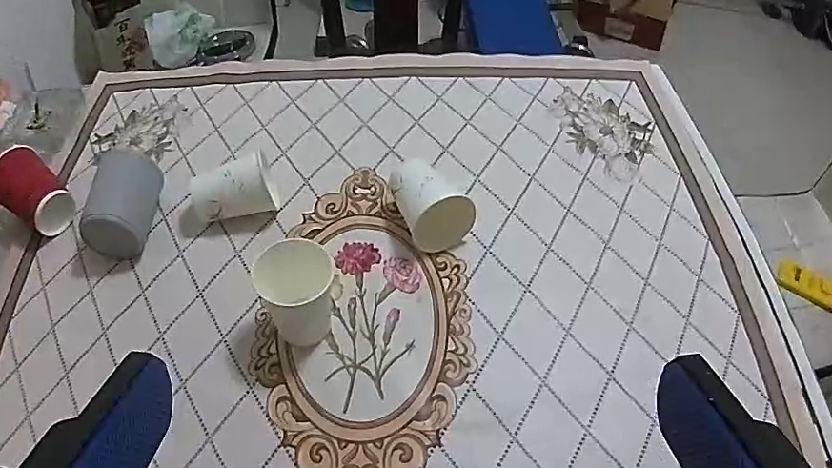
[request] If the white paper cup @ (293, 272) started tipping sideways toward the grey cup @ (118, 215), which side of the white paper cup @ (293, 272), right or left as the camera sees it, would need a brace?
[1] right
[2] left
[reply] 2
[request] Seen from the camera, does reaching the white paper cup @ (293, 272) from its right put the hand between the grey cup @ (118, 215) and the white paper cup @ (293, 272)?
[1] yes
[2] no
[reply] 2
